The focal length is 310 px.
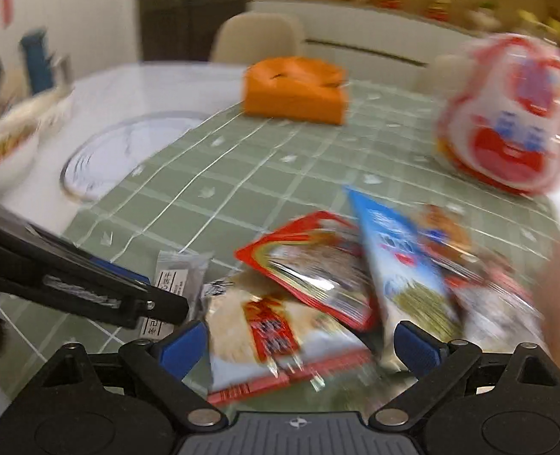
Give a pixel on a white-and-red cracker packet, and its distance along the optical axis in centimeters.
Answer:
[264, 327], 17.2 centimeters

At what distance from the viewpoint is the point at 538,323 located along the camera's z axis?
162 mm

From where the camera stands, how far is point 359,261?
0.218 metres

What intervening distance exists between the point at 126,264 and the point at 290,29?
4.013 feet

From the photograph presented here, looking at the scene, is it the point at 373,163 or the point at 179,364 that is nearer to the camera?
the point at 179,364

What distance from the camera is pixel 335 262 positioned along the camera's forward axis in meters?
0.215

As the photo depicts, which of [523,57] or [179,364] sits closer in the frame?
[179,364]

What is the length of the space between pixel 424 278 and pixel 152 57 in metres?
2.024

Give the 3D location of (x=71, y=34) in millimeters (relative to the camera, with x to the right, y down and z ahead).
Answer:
(-1162, -1083, 1232)

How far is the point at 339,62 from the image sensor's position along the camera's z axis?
48.52 inches

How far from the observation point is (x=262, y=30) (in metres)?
1.140

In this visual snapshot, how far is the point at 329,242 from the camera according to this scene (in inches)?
9.21

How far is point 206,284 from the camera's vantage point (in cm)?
22.6

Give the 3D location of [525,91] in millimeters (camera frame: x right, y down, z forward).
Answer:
(285, -169, 266)

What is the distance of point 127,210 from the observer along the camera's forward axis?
0.293 metres

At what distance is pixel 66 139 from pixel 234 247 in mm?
411

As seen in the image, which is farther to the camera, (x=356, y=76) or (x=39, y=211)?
(x=356, y=76)

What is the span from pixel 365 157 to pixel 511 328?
272 millimetres
